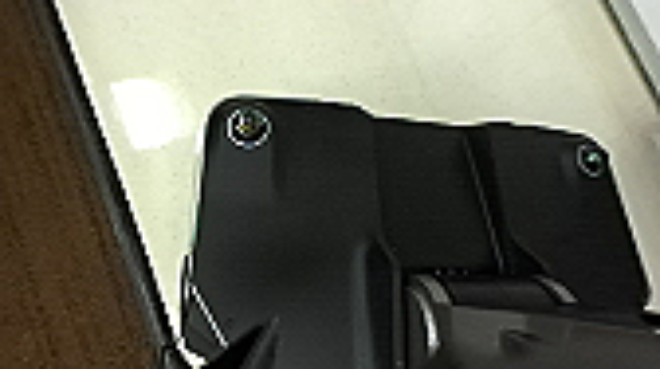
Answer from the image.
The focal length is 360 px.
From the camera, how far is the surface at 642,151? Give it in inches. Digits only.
37.3

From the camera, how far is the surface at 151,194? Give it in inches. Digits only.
26.7

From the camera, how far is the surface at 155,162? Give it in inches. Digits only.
27.4

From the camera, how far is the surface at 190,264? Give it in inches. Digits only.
15.5

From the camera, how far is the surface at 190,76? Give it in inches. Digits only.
29.7

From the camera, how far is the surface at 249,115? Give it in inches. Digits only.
17.5

